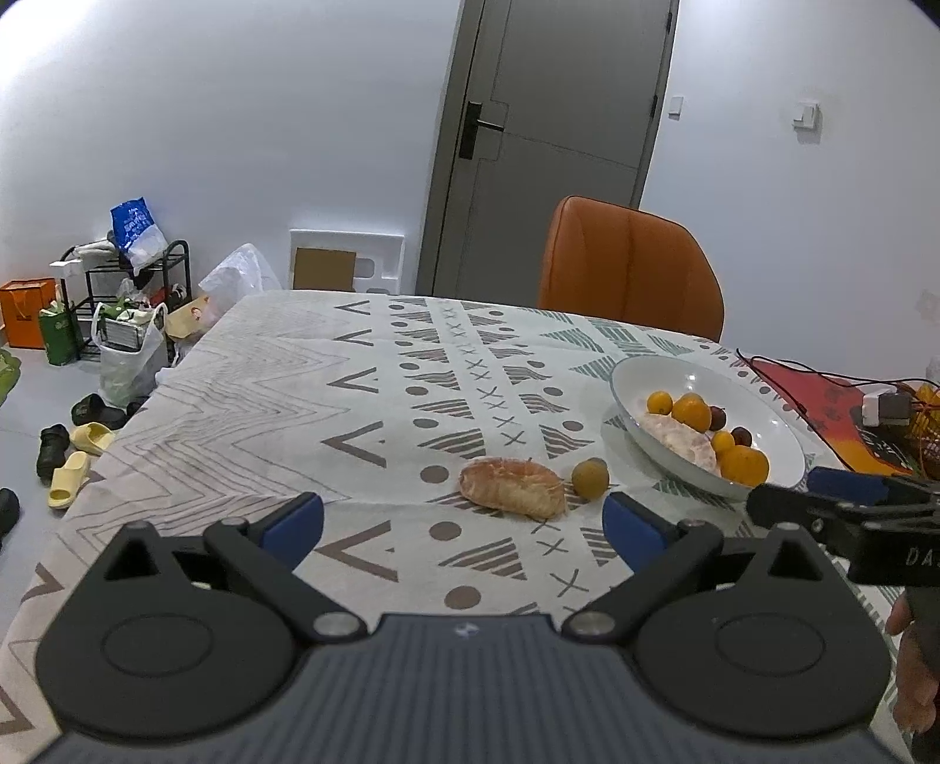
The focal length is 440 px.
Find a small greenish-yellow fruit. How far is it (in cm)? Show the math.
Position in the image: (589, 478)
Opposite edges: (585, 460), (595, 500)
Span in the image = sqrt((595 - 585)^2 + (500 - 460)^2) = 41 px
Real span ≈ 2.8 cm
Distance = focal length * real span / span in the image = 440 * 2.8 / 41 = 30.0 cm
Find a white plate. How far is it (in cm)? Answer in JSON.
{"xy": [764, 406], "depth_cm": 38.4}
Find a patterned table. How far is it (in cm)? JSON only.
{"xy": [294, 400], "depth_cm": 32.2}
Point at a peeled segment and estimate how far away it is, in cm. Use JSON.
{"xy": [513, 486], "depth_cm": 26.9}
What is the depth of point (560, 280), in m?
0.732
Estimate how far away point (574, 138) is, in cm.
150.9
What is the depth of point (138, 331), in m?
1.224
